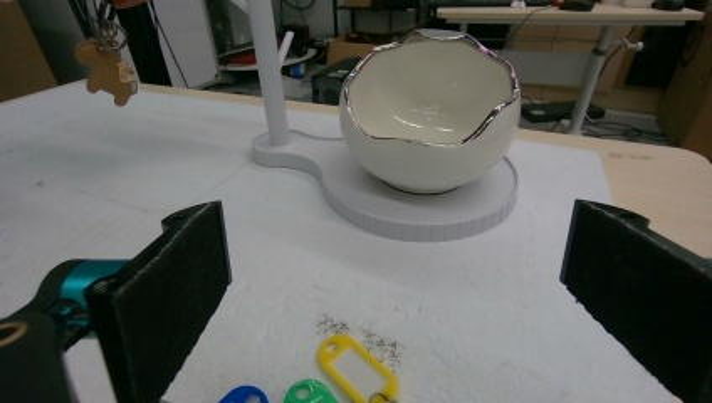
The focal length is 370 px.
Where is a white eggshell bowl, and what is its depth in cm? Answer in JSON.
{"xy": [432, 118], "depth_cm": 32.7}
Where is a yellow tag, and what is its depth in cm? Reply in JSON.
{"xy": [356, 366], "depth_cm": 18.1}
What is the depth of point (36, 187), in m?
0.338
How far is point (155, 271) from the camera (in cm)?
6.5
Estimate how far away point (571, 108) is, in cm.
192.9
